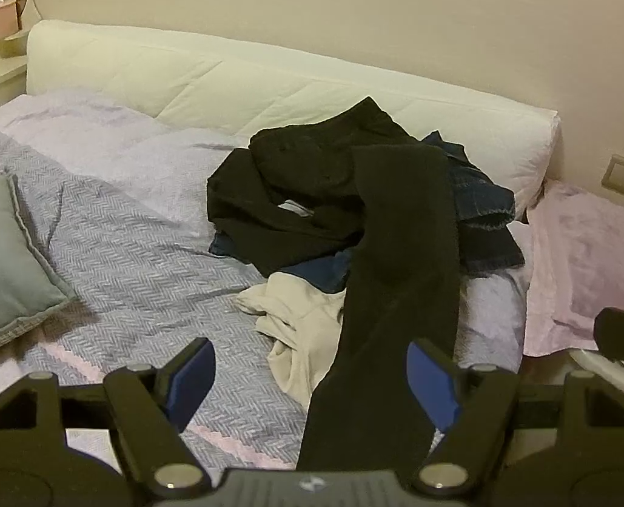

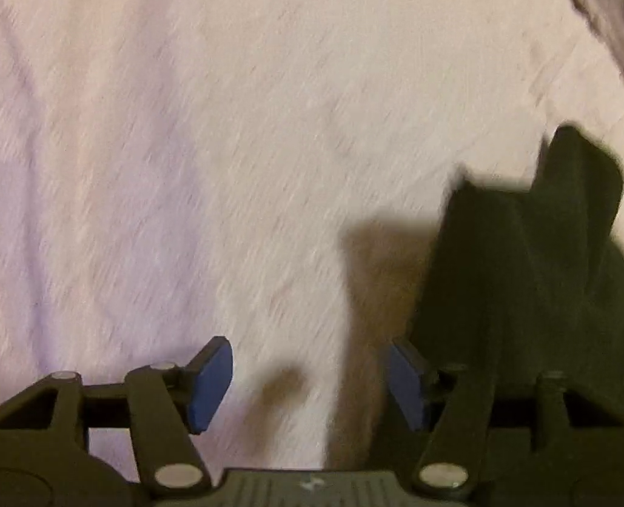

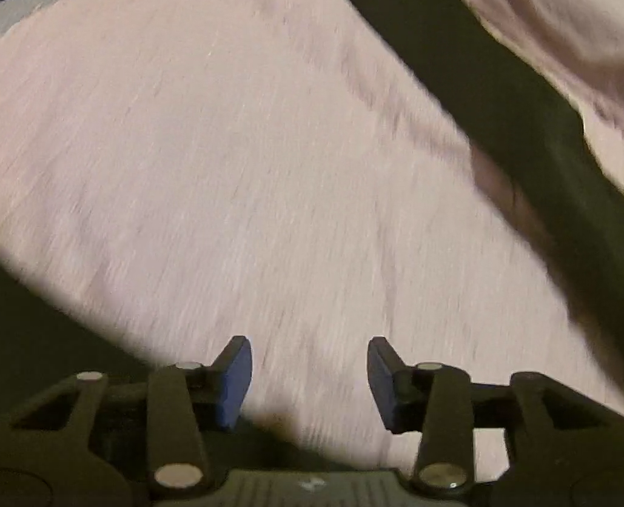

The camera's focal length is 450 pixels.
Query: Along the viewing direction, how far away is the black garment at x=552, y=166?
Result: 0.348 m
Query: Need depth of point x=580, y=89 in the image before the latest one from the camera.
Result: 0.405 m
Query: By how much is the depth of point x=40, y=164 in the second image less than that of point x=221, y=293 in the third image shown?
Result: 0.062 m
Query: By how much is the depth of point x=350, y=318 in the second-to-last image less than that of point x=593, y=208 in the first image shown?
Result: 0.802 m
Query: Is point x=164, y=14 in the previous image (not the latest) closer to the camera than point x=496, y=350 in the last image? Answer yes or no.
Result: yes
